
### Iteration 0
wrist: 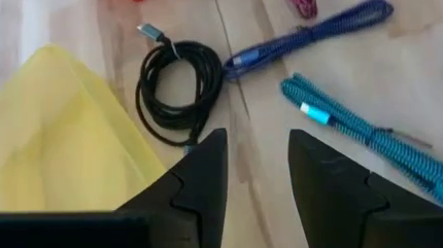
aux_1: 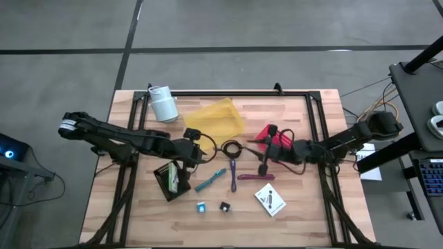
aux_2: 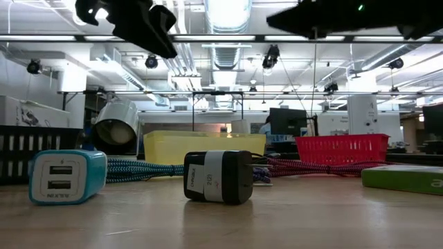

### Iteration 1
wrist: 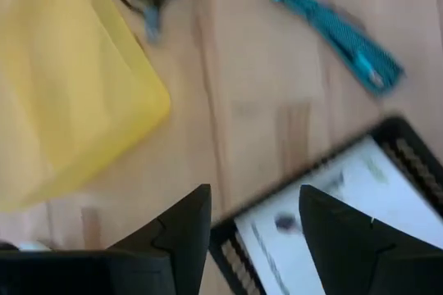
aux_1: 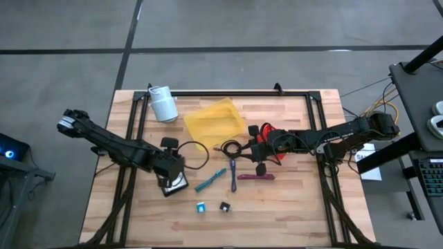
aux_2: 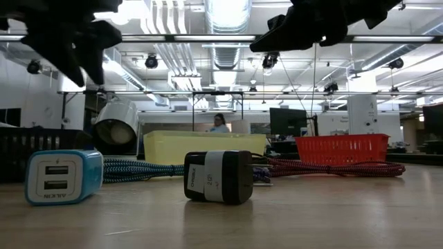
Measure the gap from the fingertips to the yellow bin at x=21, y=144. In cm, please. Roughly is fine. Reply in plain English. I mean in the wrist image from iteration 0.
The straight-line distance between the gripper tips and the yellow bin at x=21, y=144 is 36 centimetres.

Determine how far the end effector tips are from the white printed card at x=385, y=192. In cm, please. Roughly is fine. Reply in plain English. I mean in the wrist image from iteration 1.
The gap from the gripper tips to the white printed card at x=385, y=192 is around 10 centimetres.

